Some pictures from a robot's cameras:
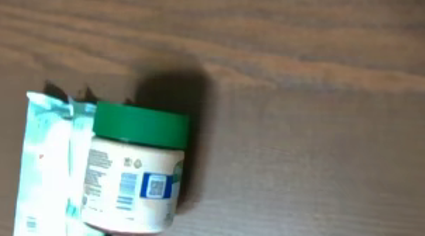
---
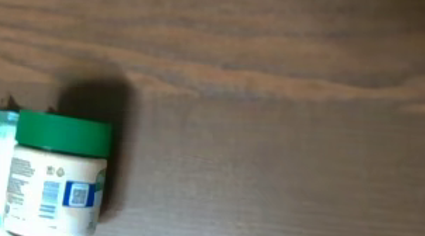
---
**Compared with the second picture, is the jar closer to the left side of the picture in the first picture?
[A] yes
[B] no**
B

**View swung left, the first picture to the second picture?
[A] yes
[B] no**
B

